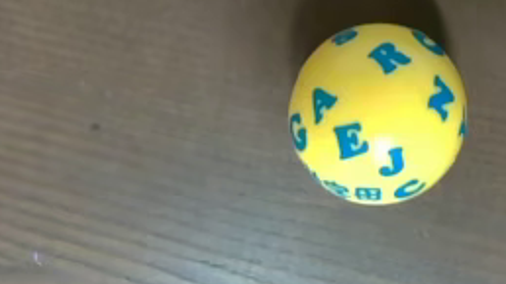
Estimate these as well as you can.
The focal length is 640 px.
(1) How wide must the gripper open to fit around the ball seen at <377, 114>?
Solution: I'd say 6.0cm.
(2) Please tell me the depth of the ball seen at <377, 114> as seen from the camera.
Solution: Somewhere near 20.8cm.
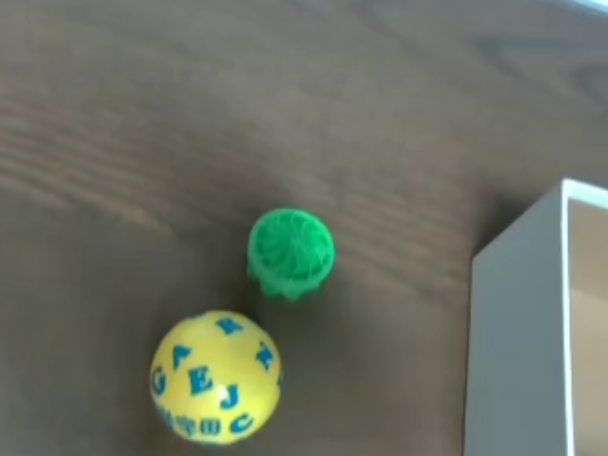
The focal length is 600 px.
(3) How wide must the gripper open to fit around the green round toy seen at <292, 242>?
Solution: I'd say 5.1cm.
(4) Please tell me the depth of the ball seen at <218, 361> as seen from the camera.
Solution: Somewhere near 27.2cm.
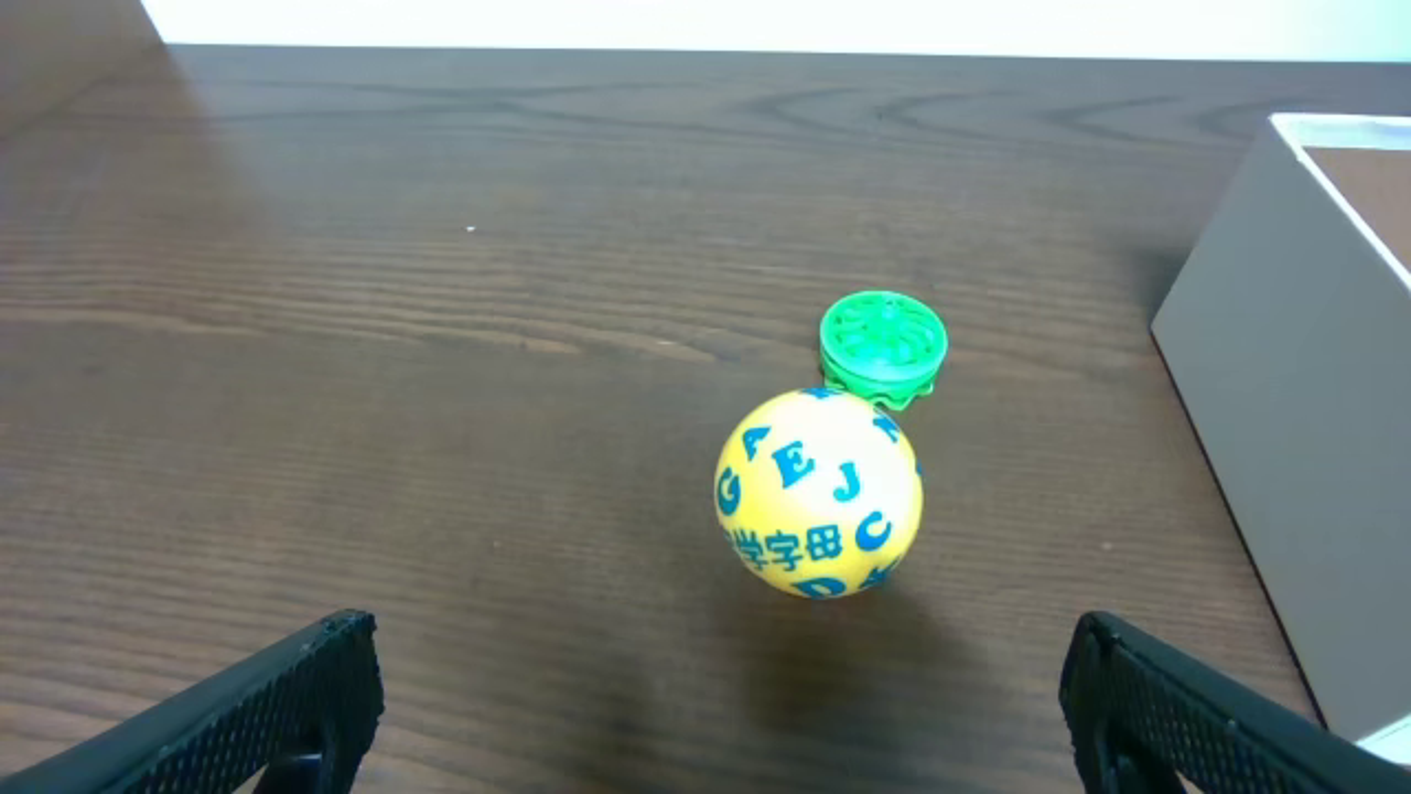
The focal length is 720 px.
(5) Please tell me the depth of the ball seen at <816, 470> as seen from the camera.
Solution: Somewhere near 20.0cm.
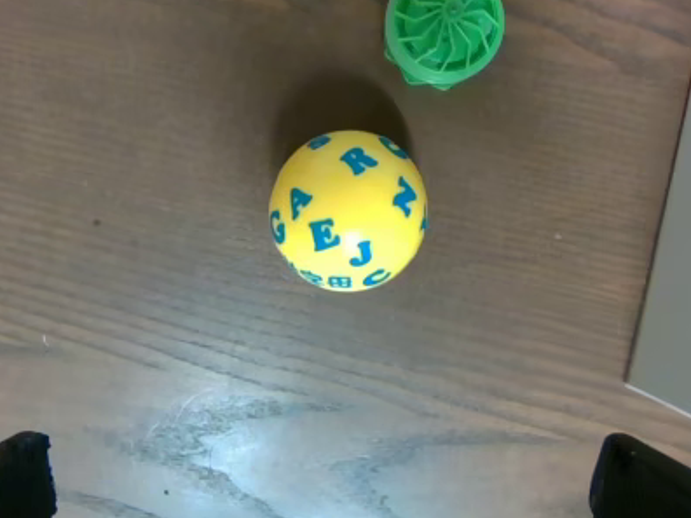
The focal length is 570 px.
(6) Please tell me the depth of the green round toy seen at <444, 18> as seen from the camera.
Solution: Somewhere near 24.1cm.
